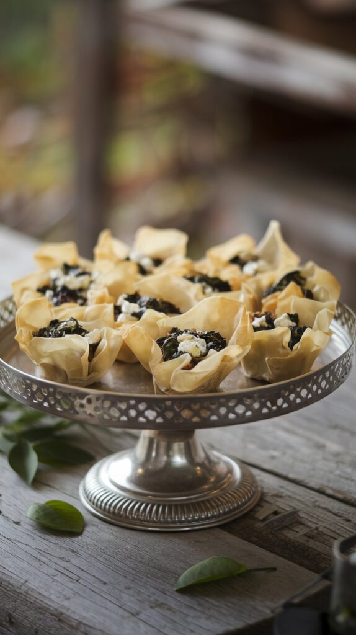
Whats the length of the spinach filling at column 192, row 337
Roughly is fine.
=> About 0.04 m
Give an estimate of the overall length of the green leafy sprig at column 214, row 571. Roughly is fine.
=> About 0.06 m
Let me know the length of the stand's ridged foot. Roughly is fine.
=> About 0.12 m
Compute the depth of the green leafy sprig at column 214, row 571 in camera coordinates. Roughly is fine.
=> About 0.81 m
